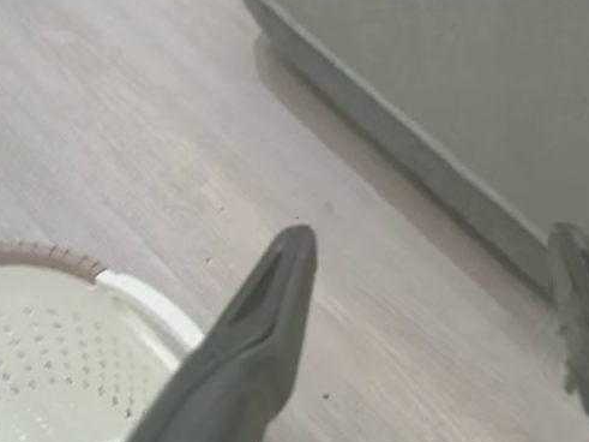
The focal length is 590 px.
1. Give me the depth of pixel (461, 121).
Its depth is about 0.439 metres.
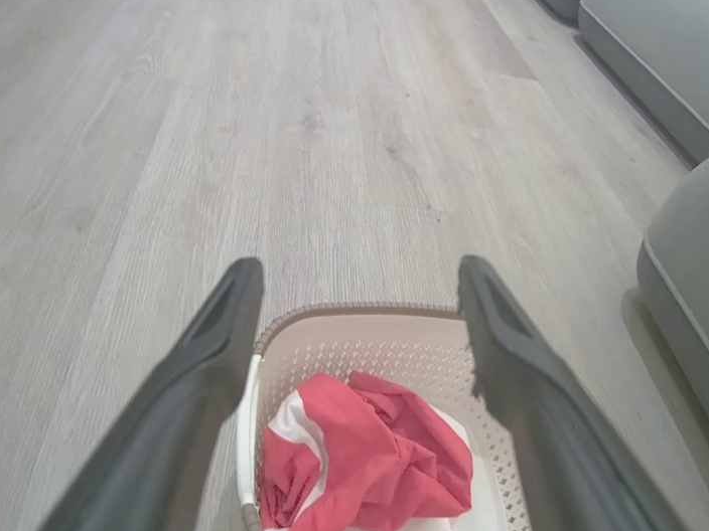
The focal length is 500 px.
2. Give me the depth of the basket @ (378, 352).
Its depth is about 0.537 metres.
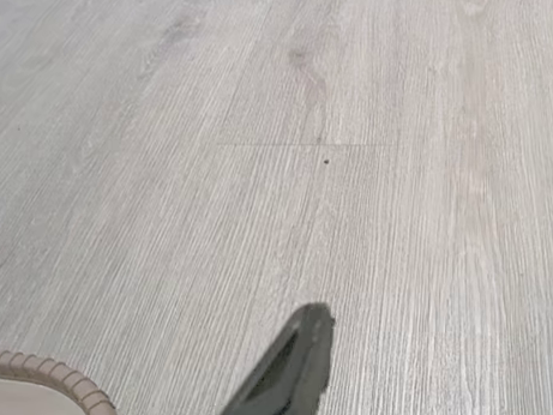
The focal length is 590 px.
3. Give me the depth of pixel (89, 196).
Its depth is about 0.627 metres.
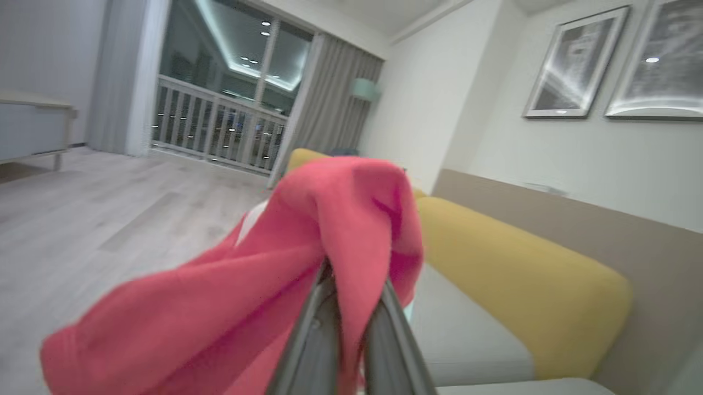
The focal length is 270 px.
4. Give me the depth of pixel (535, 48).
Its depth is about 1.767 metres.
